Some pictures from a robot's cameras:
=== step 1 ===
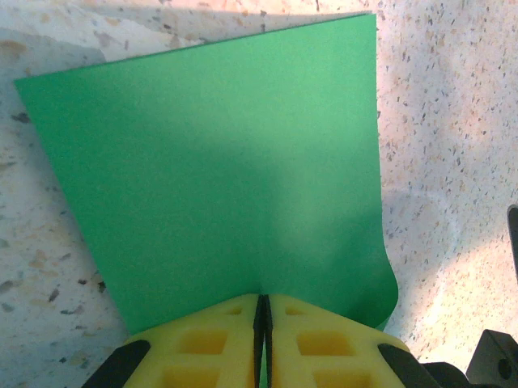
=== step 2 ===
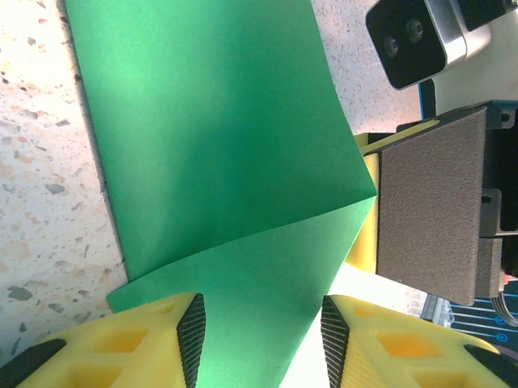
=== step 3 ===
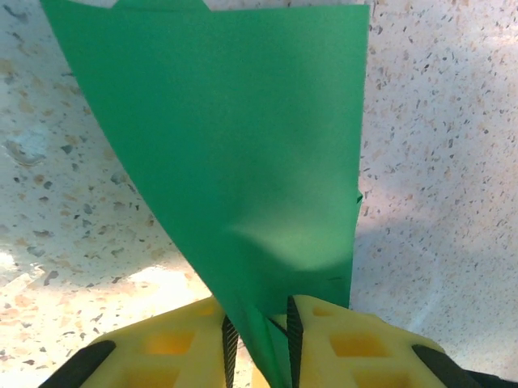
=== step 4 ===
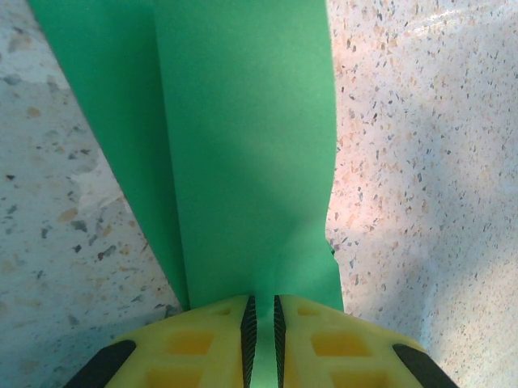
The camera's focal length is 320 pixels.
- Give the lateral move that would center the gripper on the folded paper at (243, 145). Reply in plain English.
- Approximately 6 millimeters left.
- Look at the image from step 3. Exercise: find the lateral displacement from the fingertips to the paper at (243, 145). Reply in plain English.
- 7 millimeters left, roughly.
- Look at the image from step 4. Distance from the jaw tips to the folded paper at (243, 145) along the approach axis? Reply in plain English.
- About 12 millimeters.
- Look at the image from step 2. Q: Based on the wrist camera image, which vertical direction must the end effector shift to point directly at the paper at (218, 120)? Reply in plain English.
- Direction: up.
